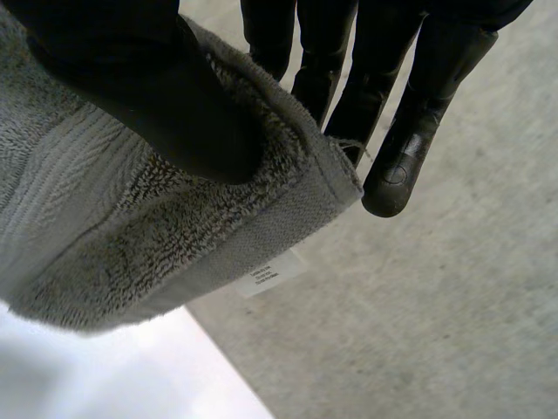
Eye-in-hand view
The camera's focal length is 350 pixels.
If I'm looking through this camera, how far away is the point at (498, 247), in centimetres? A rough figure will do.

61 cm.

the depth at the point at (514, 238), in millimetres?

605 mm.

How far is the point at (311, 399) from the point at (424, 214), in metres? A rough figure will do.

0.44 m.

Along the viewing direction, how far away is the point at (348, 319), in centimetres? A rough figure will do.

68 cm.

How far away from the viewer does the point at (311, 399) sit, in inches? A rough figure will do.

28 in.

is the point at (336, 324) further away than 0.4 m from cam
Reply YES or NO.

YES.

